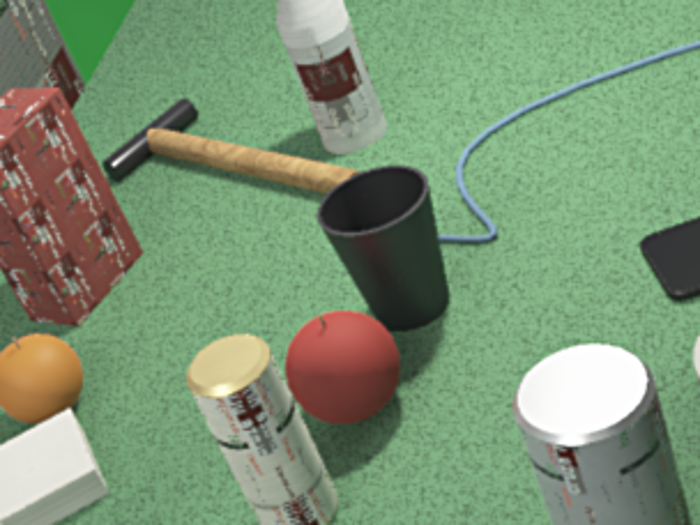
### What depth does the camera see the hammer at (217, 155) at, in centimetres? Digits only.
124.6

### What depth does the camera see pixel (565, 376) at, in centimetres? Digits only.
72.6

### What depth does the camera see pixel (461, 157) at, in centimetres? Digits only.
113.5

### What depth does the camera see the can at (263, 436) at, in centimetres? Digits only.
79.4

